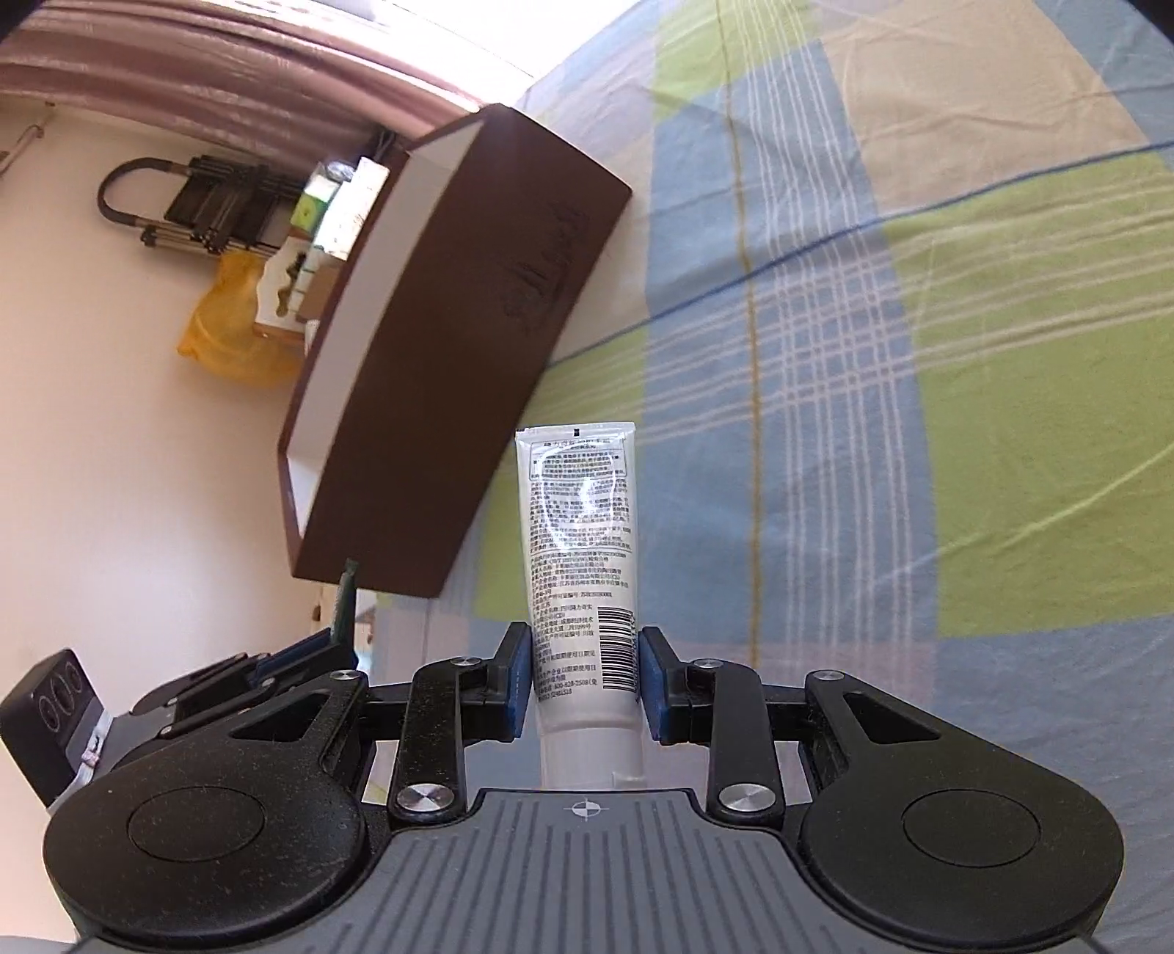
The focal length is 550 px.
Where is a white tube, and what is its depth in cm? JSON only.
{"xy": [577, 472], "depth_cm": 13.5}
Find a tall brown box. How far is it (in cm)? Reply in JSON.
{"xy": [483, 236], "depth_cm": 29.7}
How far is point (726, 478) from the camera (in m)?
0.23
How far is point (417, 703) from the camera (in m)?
0.08
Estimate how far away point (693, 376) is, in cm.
26.0
